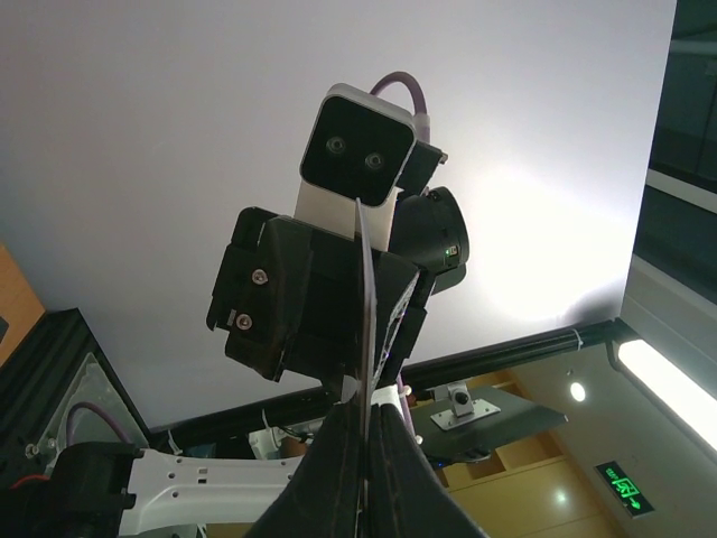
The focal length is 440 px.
> Are the camera and pixel <342, 314> separated by more than 50 centimetres?
Nope
> Estimate how far from the lens pixel <346, 293> is.
20.6 centimetres
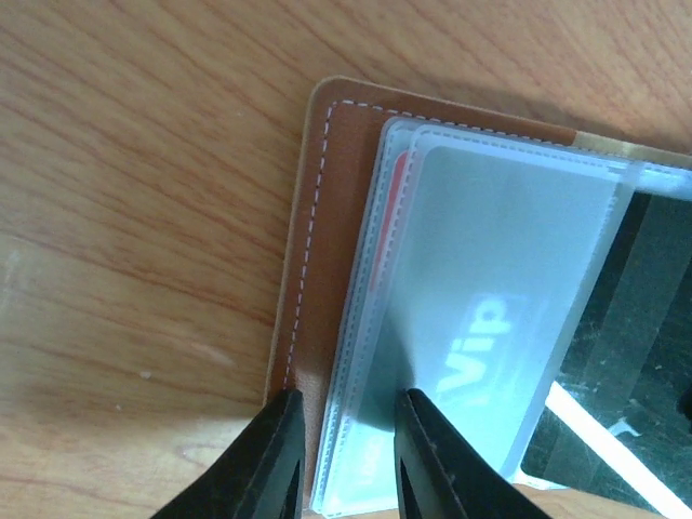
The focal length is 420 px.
> Are the camera and pixel <406, 193> separated by more than 3.6 centimetres?
Yep
> Estimate how far from the lens pixel <680, 388> is.
11.2 centimetres
